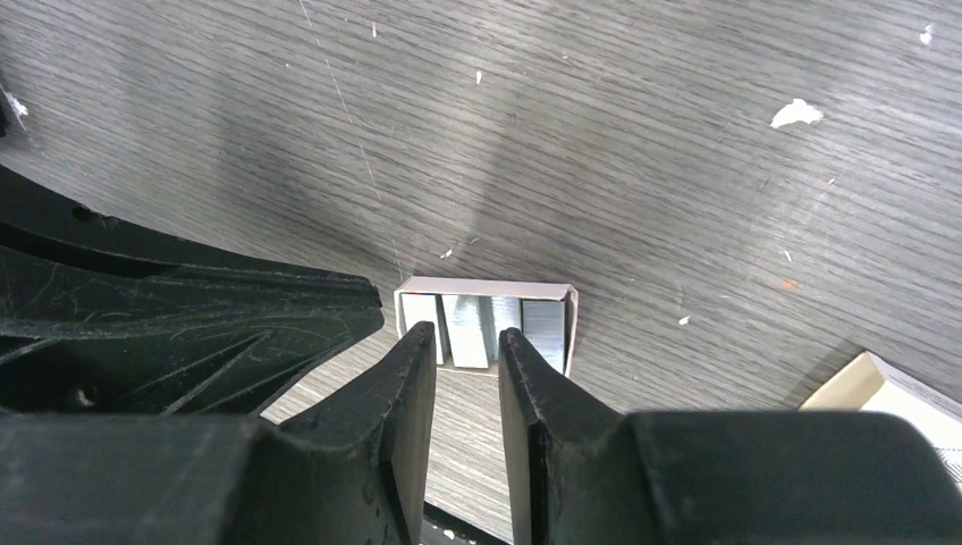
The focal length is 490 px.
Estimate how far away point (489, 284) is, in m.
0.160
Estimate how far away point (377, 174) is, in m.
0.161
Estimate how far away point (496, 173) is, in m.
0.149
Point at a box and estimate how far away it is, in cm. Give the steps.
Pixel: (482, 307)
Opposite edges: (482, 372), (487, 280)
Span in the image = √((487 − 482)² + (372 − 280)²) = 92 px
Physical span ≈ 3.2 cm
Depth = focal length × physical span ÷ span in the image = 490 × 3.2 ÷ 92 = 17.0 cm
